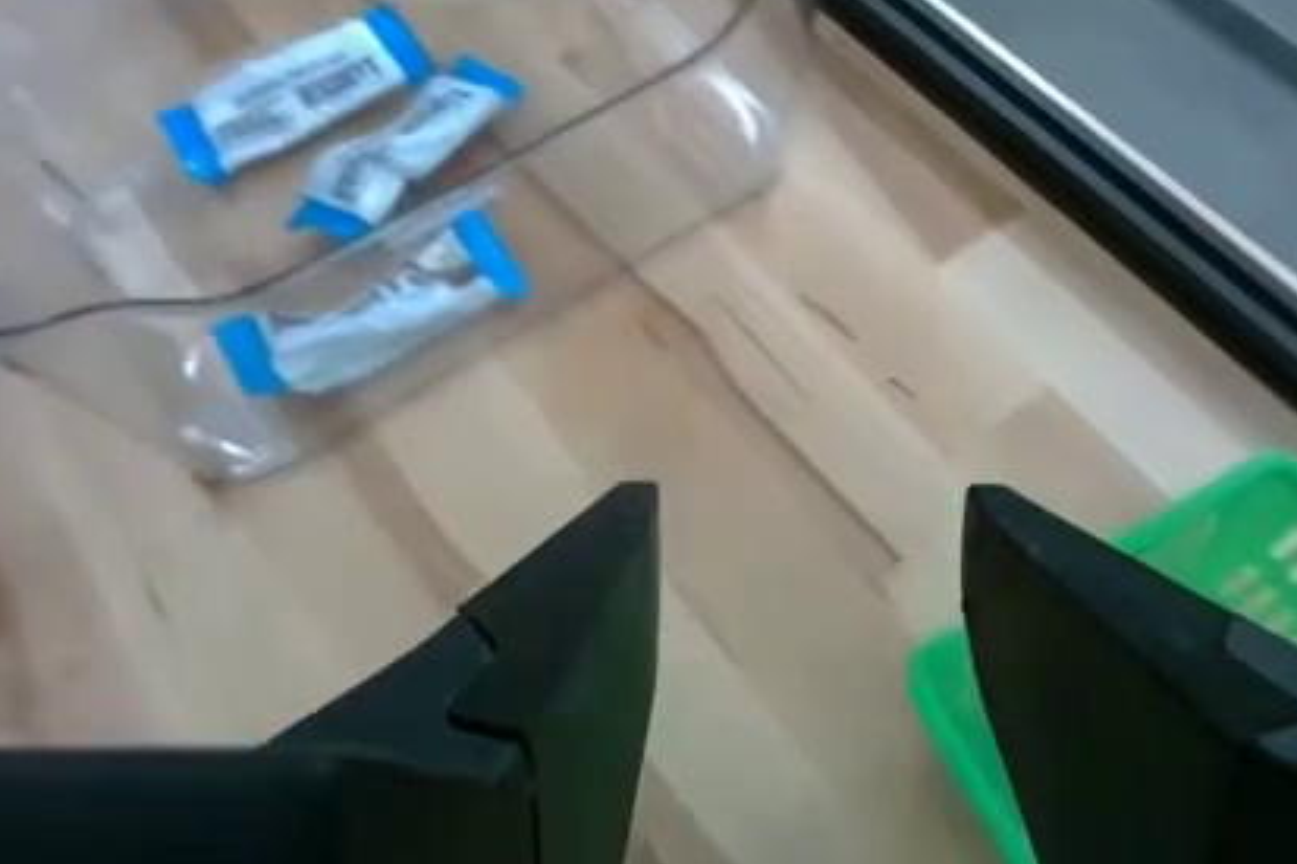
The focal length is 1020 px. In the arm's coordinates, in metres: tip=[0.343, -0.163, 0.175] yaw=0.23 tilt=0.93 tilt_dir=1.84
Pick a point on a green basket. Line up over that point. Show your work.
Green basket: at (1276, 592)
Going straight down, the gripper lands at: (817, 818)
Offset right in the picture ≈ 0.117 m
Offset up in the picture ≈ 0.049 m
Picture right, in the arm's axes = (cos(yaw), sin(yaw)) = (cos(0.23), sin(0.23)) = (0.974, 0.228)
Picture up, in the arm's axes = (-sin(yaw), cos(yaw)) = (-0.228, 0.974)
Move = offset right * picture right + offset up * picture up = 0.117 * (0.974, 0.228) + 0.049 * (-0.228, 0.974) = (0.103, 0.074) m
New position = tip + move = (0.343, -0.163) + (0.103, 0.074) = (0.446, -0.089) m
Length of the move = sqrt(0.103^2 + 0.074^2) = 0.127 m
Lined up to begin with (within 0.02 m)? 0.127 >= 0.02, so no
